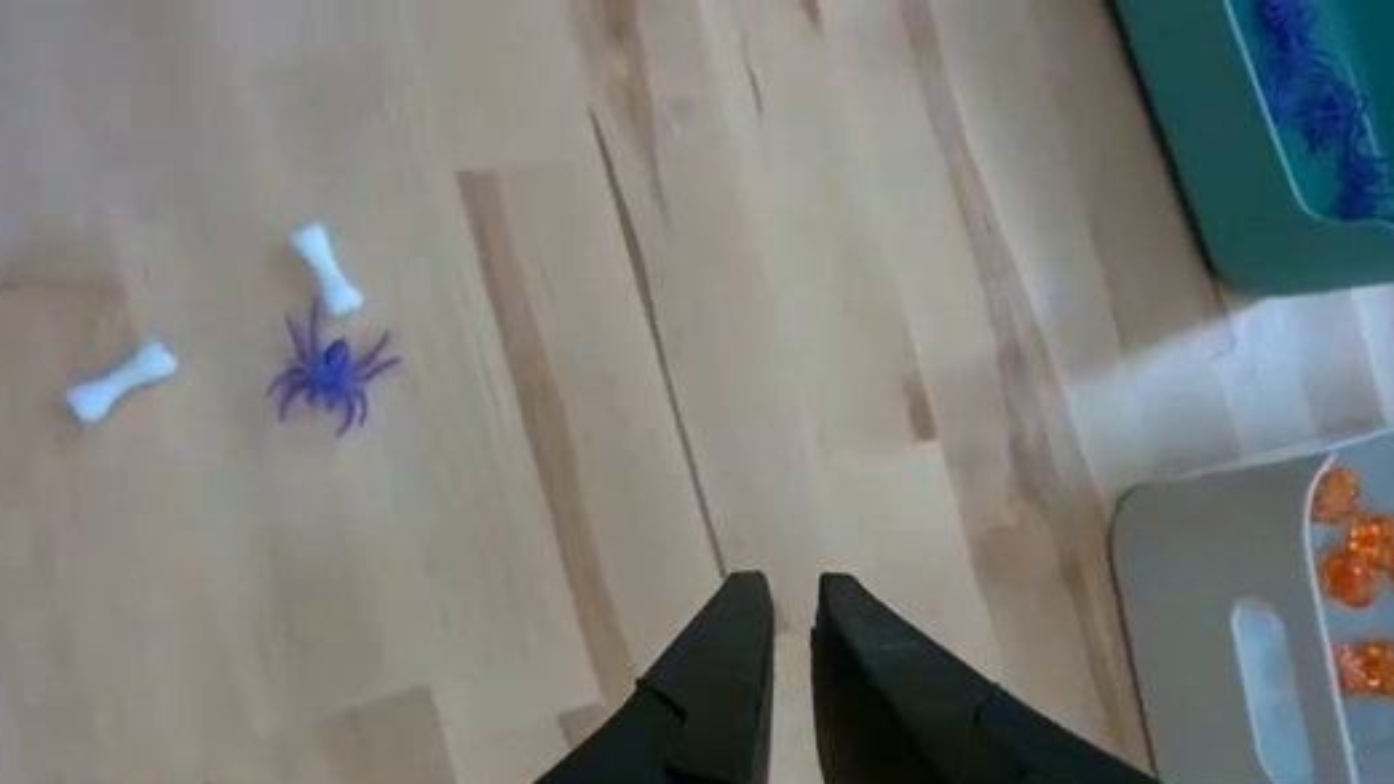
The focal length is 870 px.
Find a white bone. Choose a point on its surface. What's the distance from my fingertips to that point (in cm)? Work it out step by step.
Where the fingertips would meet: at (809, 625), depth ~ 10.9 cm
White bone: at (341, 298), depth ~ 23.0 cm
Ahead = object depth - fingertip depth = 23.0 - 10.9 = 12.1 cm
Right of the fingertips ~ -11.3 cm
Down from the fingertips ~ -6.6 cm
Straight-line distance = sqrt(ahead**2 + right**2 + down**2) = sqrt(12.1**2 + (-11.3)**2 + (-6.6)**2) = 17.8 cm
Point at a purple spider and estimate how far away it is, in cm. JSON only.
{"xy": [322, 375], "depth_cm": 22.8}
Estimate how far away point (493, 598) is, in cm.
23.9
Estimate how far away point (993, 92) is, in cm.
31.0
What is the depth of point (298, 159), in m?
0.230
